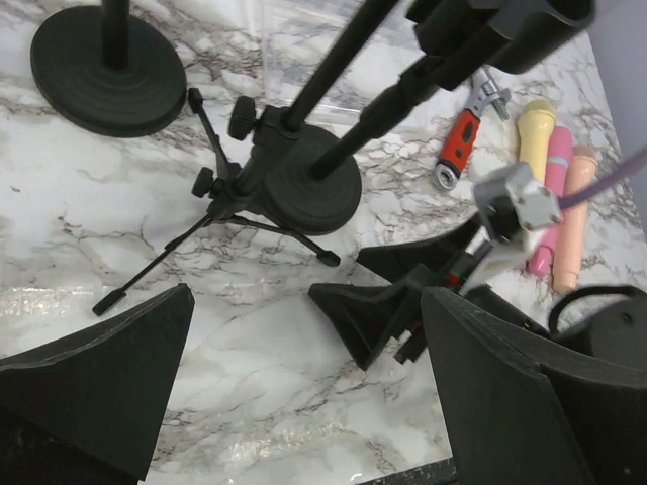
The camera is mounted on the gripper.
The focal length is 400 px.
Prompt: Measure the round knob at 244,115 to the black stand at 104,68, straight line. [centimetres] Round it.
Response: 18 cm

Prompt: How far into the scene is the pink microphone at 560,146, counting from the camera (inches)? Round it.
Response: 22 in

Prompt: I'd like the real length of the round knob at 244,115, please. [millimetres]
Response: 22 mm

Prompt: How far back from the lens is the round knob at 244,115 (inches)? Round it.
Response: 8 in

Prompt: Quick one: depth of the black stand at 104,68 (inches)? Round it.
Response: 12 in

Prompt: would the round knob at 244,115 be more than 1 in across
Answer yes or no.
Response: no

